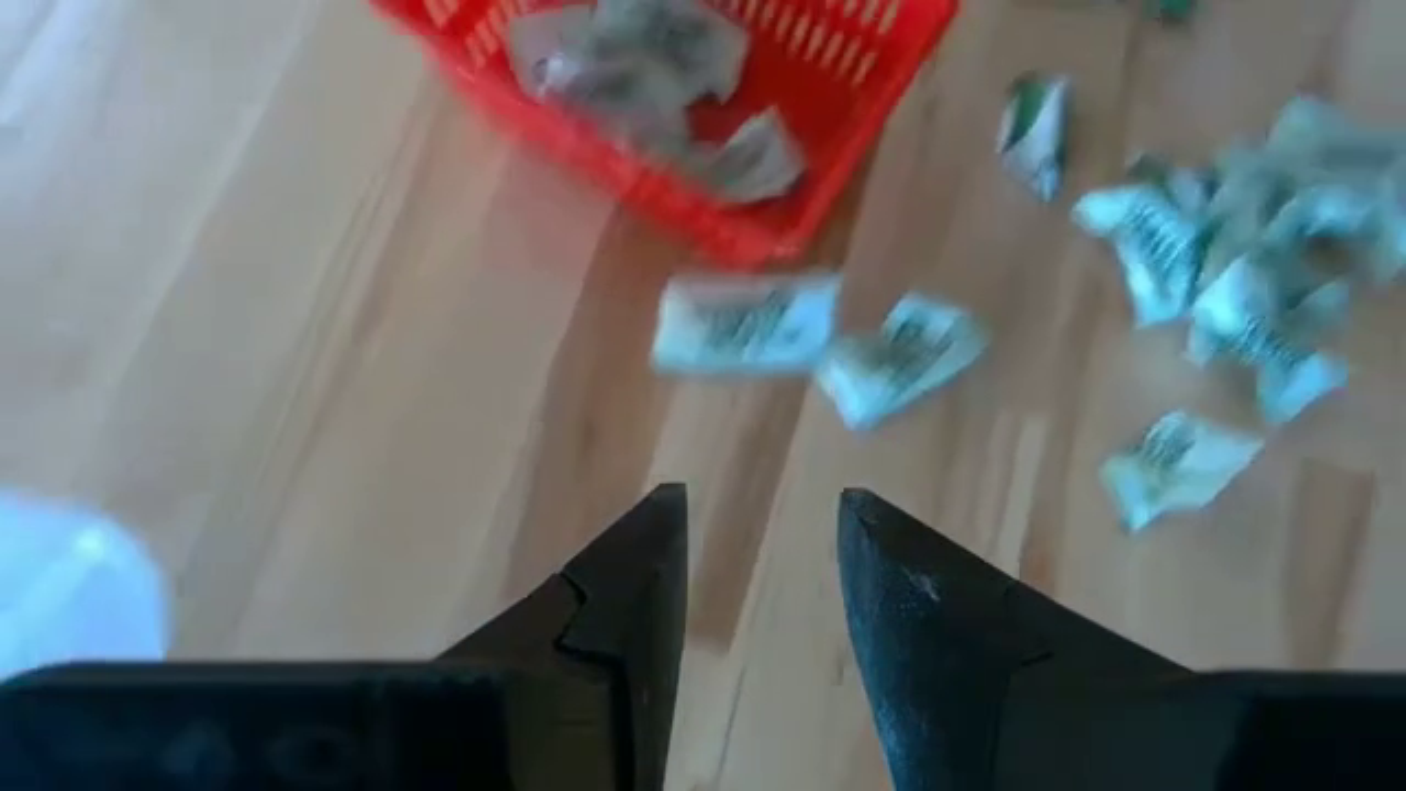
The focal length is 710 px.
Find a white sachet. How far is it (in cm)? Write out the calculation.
Position in the image: (886, 365)
Edge pixels: (834, 399), (966, 312)
Apparent size = √((966 - 834)² + (399 - 312)²) = 158 px
Actual size ≈ 6.0 cm
Depth = focal length · actual size / apparent size = 710 · 6.0 / 158 = 27.0 cm
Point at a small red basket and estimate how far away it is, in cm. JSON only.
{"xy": [838, 53], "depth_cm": 26.6}
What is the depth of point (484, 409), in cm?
24.4
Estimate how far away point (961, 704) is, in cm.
7.0
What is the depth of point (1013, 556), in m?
0.246
